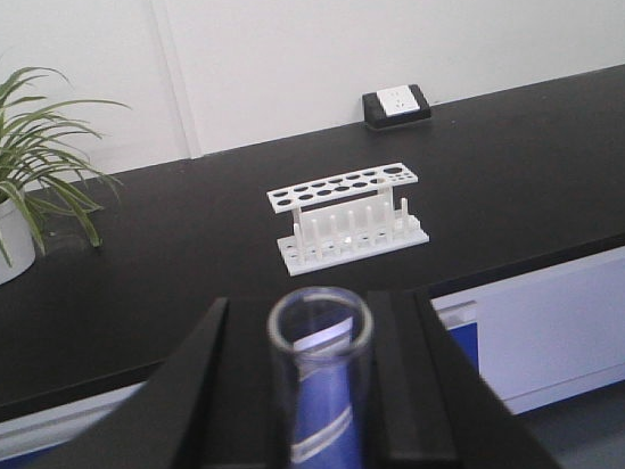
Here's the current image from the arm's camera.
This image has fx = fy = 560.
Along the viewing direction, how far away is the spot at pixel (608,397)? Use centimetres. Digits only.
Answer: 150.0
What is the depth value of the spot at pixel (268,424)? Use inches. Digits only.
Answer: 3.4
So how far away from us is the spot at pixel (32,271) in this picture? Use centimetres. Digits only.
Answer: 92.9
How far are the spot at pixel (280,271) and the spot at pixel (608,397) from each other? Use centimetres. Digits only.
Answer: 112.2
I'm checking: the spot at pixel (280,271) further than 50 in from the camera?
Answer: Nope
